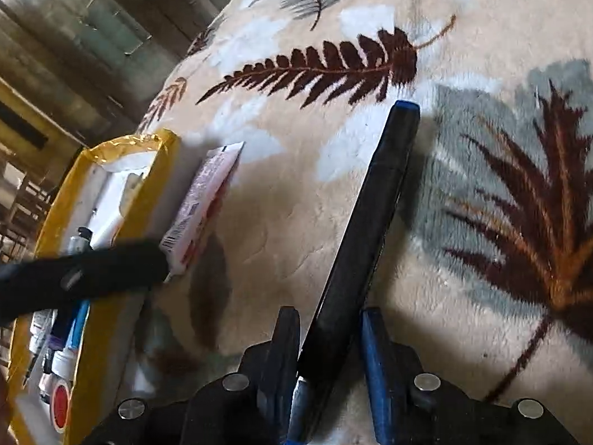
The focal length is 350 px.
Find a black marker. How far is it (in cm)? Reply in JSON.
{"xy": [366, 218], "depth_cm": 12.5}
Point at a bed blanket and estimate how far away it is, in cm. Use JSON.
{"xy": [528, 38], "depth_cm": 13.5}
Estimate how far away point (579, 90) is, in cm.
11.5
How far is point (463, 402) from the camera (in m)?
0.070
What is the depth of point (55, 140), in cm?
202.1
